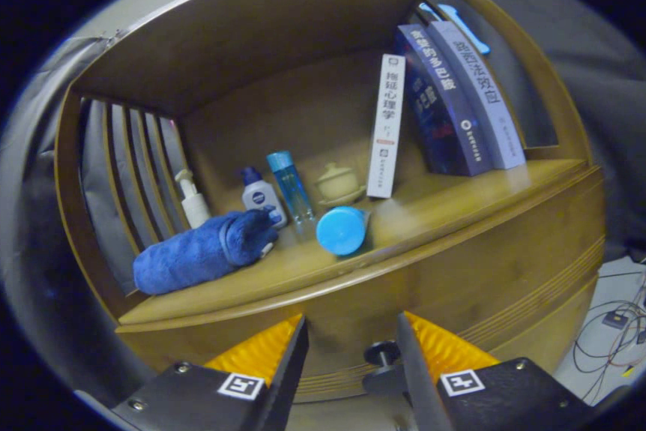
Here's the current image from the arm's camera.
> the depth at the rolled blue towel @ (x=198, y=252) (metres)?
0.197 m
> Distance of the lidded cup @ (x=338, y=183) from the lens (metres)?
0.376 m
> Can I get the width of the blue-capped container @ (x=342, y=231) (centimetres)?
3.0 cm
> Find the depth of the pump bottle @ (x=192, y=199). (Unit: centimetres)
37.1 cm
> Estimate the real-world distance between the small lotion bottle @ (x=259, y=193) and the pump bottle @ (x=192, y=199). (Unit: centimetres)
12.9 cm
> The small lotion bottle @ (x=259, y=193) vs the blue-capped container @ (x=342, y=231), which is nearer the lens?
the blue-capped container
